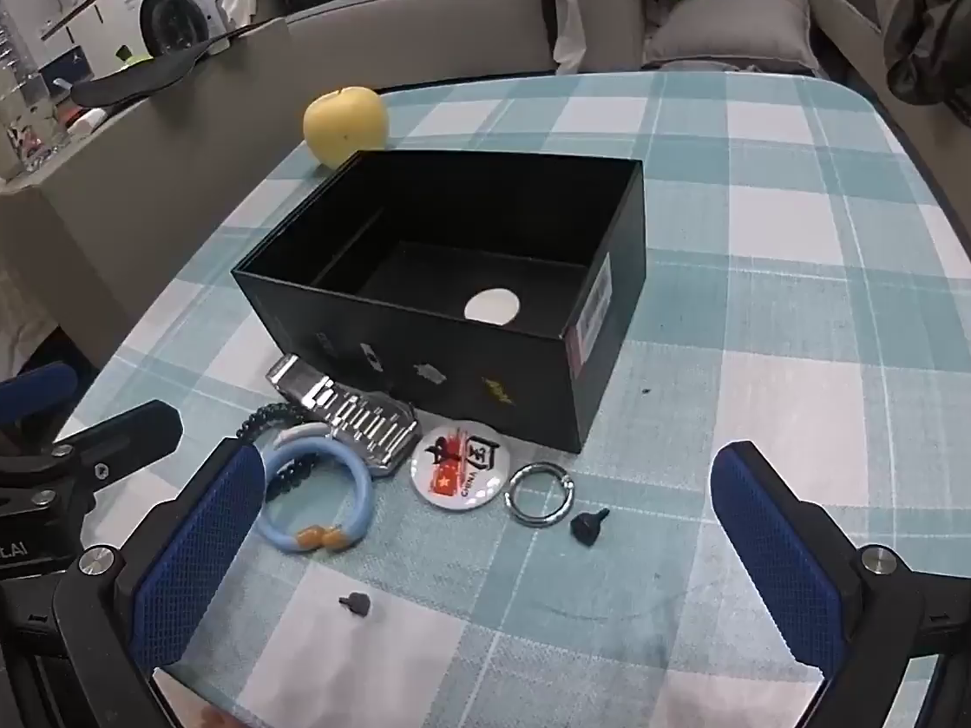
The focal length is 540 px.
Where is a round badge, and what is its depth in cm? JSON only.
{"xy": [457, 461], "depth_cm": 21.7}
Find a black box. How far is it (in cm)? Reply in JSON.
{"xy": [414, 269], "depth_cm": 32.9}
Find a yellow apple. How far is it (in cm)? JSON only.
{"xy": [346, 120], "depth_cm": 41.4}
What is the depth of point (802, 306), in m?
0.245
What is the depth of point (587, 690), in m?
0.142
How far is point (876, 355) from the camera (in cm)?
21.0
